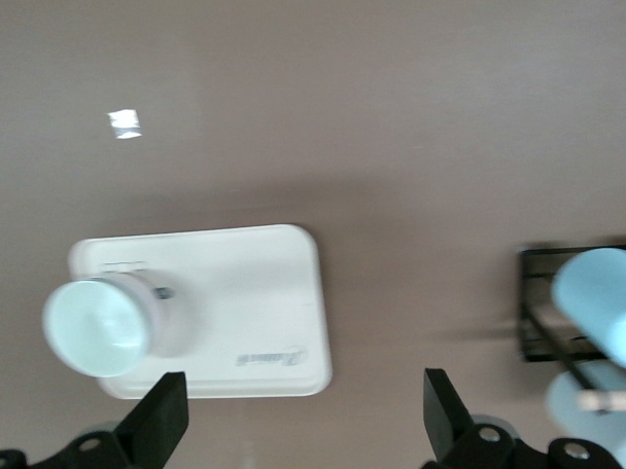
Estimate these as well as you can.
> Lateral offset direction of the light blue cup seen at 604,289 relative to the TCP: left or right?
Right, as far as I can tell.
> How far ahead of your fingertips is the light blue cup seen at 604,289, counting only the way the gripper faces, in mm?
156 millimeters.
